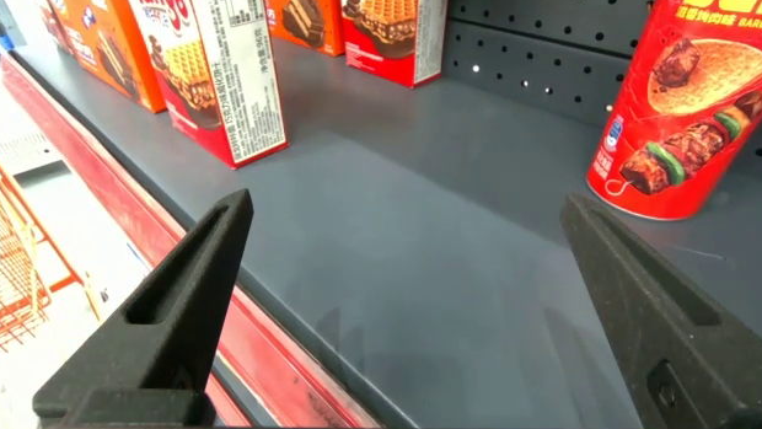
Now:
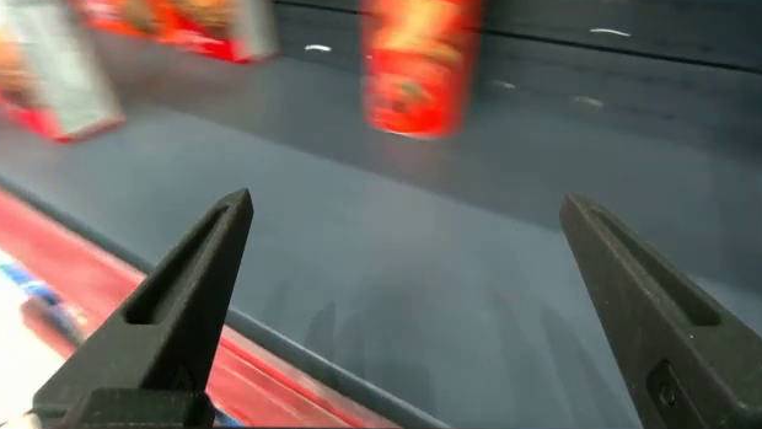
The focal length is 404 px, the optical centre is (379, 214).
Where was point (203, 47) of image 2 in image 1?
[361, 61]
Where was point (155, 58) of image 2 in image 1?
[316, 70]
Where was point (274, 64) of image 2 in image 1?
[444, 90]
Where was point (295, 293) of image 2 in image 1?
[538, 420]
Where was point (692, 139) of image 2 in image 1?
out of view
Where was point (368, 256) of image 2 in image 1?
[615, 378]
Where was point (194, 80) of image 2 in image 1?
[361, 101]
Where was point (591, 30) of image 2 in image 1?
out of view
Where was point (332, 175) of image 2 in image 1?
[542, 248]
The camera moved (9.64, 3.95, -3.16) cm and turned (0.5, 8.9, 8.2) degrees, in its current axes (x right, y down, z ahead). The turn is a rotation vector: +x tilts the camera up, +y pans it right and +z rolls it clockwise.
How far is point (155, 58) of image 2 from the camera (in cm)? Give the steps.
In image 1: (316, 70)
Lens distortion: small
With the camera's turn undone = (316, 70) rotated by (-0.5, -8.9, -8.2) degrees = (229, 84)
Shift in x = 229 − 155 = 74 px
Pixels from centre = 229 − 379 = -150 px
Depth = (focal length × move right − pixels from centre × move ahead) ÷ shift = (404 × 9.64 − (-150) × (-3.16)) ÷ 74 = (3894.56 − 474) ÷ 74 = 3420.56 ÷ 74 = 46.2 cm
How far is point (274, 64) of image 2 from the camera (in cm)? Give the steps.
In image 1: (444, 90)
Lens distortion: small
With the camera's turn undone = (444, 90) rotated by (-0.5, -8.9, -8.2) degrees = (363, 92)
Shift in x = 363 − 274 = 89 px
Pixels from centre = 363 − 379 = -16 px
Depth = (focal length × move right − pixels from centre × move ahead) ÷ shift = (404 × 9.64 − (-16) × (-3.16)) ÷ 89 = (3894.56 − 50.56) ÷ 89 = 3844 ÷ 89 = 43.2 cm
